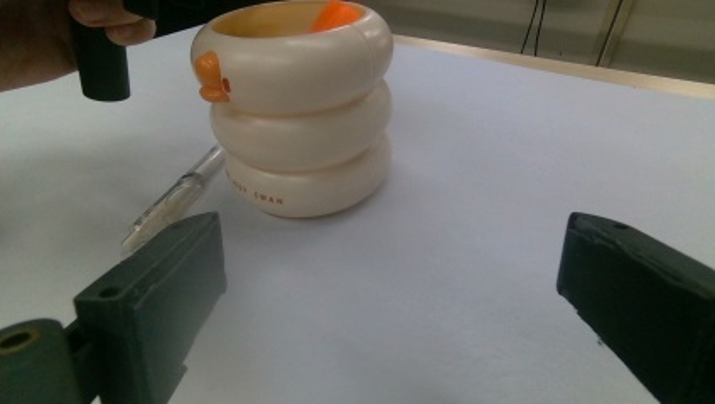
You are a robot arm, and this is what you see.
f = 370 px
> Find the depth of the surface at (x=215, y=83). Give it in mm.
Looks like 161 millimetres.
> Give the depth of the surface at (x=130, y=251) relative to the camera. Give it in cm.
The surface at (x=130, y=251) sits about 19 centimetres away.
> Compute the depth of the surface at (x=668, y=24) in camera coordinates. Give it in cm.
The surface at (x=668, y=24) sits about 109 centimetres away.
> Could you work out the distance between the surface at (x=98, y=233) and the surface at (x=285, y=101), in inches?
6 inches
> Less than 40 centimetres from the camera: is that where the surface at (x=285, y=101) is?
yes
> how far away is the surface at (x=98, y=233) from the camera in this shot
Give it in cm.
I'd say 21 centimetres.
